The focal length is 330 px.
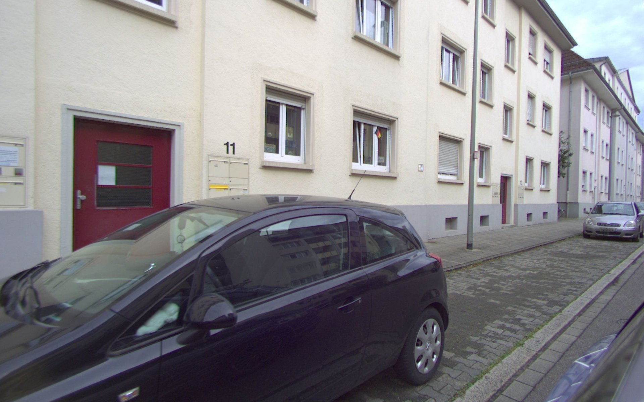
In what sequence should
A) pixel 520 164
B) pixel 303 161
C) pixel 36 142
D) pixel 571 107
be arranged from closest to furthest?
pixel 36 142 → pixel 303 161 → pixel 520 164 → pixel 571 107

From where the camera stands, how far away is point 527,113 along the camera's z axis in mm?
15915

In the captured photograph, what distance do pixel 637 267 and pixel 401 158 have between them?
5.65 m

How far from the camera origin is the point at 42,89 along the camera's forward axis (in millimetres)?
4196

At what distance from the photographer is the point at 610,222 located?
12482 millimetres

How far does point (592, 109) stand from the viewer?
2609cm

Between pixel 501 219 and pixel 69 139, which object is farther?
pixel 501 219

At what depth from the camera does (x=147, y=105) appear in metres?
4.96

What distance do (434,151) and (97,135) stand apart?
8.93 m

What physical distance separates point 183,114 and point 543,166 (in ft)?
64.4

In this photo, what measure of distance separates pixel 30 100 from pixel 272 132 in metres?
3.57

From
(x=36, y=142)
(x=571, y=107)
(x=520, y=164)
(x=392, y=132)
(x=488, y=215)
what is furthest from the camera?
(x=571, y=107)

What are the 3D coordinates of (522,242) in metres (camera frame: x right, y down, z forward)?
(6.43, 1.38, 10.44)

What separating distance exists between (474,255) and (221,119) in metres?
6.41

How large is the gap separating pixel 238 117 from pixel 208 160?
949 millimetres

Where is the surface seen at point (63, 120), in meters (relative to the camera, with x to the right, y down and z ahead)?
(-3.30, -0.96, 4.31)

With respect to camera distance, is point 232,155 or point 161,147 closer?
point 161,147

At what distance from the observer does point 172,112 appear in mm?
5242

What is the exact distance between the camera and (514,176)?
15.3m

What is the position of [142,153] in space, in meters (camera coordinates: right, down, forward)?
(-2.68, -0.65, 5.07)

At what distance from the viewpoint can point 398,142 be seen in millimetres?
8844

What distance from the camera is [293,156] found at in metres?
6.89

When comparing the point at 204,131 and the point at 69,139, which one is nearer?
the point at 69,139
